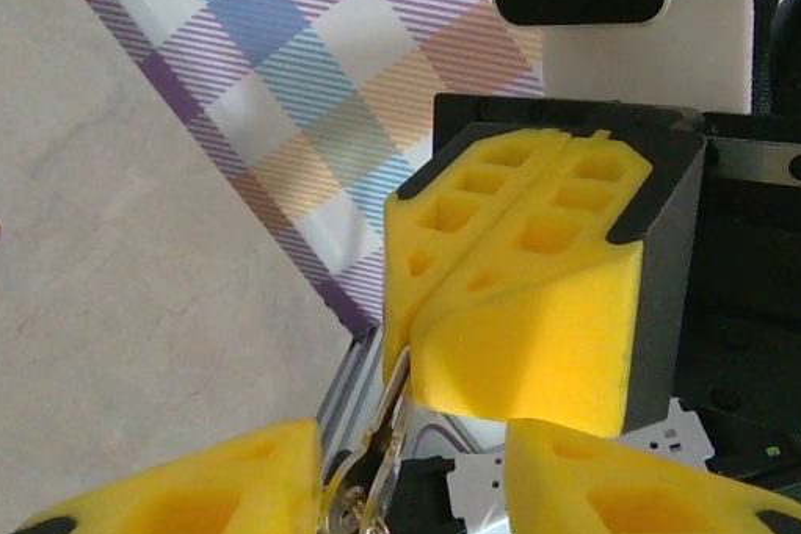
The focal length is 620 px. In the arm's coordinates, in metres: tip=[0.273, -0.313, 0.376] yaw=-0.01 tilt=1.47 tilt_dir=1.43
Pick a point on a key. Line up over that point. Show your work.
Key: pixel (386, 428)
Spot straight below the gripper: below the picture
Offset right in the picture ≈ -0.005 m
Offset up in the picture ≈ 0.002 m
Picture right, in the arm's axes = (cos(yaw), sin(yaw)) = (cos(-0.01), sin(-0.01)) = (1.000, -0.010)
Picture up, in the arm's axes = (-sin(yaw), cos(yaw)) = (0.010, 1.000)
Move = offset right × picture right + offset up × picture up = -0.005 × (1.000, -0.010) + 0.002 × (0.010, 1.000) = (-0.005, 0.002) m
Goal = tip + move = (0.273, -0.313) + (-0.005, 0.002) = (0.268, -0.311) m
Distance to move = √((-0.005)² + 0.002²) = 0.005 m
Lined up to begin with (within 0.02 m)? 0.005 < 0.02, so yes
